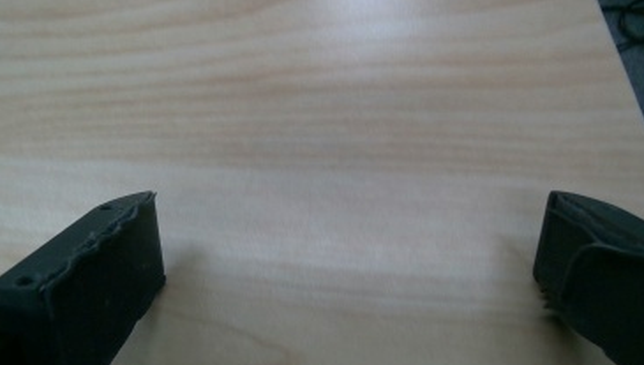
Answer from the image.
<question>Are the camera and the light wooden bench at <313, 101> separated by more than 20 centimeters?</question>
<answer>No.</answer>
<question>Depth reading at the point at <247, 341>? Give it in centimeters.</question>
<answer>9.0 centimeters.</answer>
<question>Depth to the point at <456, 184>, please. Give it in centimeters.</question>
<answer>10.9 centimeters.</answer>
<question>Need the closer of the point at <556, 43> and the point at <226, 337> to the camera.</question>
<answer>The point at <226, 337>.</answer>
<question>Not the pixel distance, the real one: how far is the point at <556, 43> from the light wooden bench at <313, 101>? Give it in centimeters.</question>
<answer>8.9 centimeters.</answer>
